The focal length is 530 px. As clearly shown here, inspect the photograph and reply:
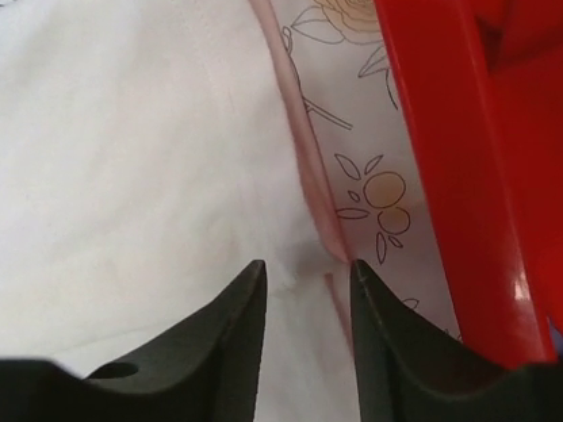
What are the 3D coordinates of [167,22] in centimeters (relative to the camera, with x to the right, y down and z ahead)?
(-3.3, -5.5, 15.7)

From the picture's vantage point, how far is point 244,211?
0.538 ft

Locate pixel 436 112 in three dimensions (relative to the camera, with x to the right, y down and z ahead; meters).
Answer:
(0.024, -0.015, 0.081)

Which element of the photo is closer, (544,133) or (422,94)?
(422,94)

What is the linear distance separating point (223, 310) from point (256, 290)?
0.062 ft

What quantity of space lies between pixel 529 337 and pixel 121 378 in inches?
2.52

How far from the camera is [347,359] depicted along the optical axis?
0.573ft

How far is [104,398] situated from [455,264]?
6.1 cm

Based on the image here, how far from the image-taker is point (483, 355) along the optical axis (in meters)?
0.089

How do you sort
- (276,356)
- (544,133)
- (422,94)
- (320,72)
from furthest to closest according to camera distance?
(276,356), (320,72), (544,133), (422,94)

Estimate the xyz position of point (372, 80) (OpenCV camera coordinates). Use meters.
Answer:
(0.027, -0.039, 0.156)

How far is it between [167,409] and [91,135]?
0.438 ft

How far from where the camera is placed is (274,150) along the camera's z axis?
15.8 cm

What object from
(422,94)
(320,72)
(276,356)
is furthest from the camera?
(276,356)

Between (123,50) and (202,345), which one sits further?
(123,50)

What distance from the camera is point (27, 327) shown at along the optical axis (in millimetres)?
193

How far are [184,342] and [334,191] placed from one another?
0.283 ft

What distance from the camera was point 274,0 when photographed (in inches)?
6.19

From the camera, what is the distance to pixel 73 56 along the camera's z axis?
0.546 feet

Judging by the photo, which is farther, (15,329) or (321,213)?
(15,329)

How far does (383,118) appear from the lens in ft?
0.516

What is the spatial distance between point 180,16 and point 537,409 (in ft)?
0.487

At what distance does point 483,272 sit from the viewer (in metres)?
0.085
